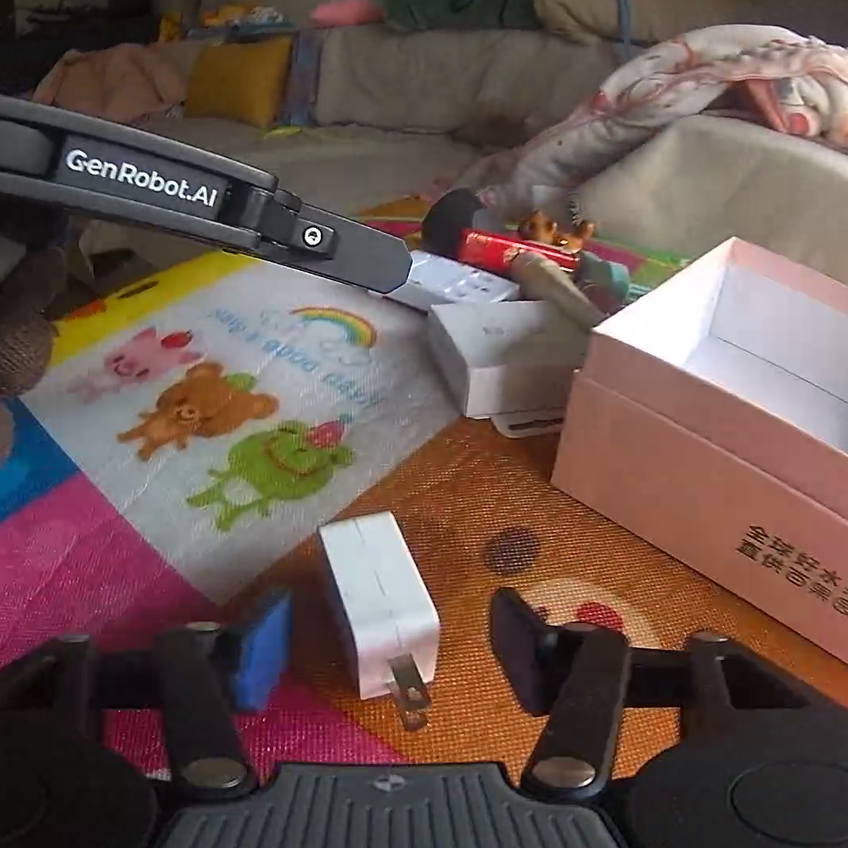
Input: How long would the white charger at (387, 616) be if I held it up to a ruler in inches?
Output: Approximately 2.3 inches.
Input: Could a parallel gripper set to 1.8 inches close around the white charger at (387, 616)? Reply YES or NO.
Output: YES
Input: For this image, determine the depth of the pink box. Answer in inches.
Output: Depth: 5.7 inches.
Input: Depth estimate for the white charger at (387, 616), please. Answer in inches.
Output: Looks like 5.5 inches.
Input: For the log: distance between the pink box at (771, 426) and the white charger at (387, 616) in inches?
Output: 4.7 inches or so.
